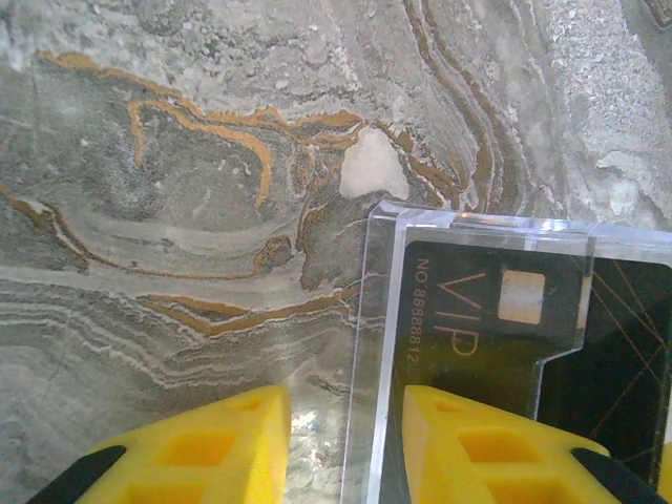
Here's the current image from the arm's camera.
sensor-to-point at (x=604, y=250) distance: 3.5 inches.
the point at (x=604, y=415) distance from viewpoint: 3.4 inches.
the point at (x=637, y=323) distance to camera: 3.3 inches.
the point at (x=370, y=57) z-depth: 3.9 inches.
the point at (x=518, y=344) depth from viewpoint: 3.6 inches.
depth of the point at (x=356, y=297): 4.1 inches.
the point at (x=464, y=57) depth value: 4.6 inches.
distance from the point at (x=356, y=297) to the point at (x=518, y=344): 1.5 inches.
